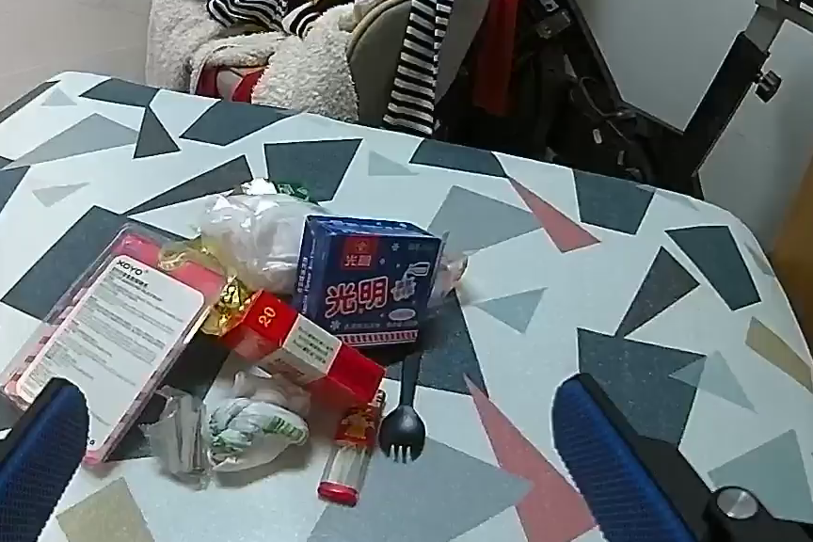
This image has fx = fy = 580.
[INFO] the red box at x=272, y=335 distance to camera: 308 millimeters.
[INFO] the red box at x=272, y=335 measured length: 87 millimeters.
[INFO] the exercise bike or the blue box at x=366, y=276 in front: The blue box.
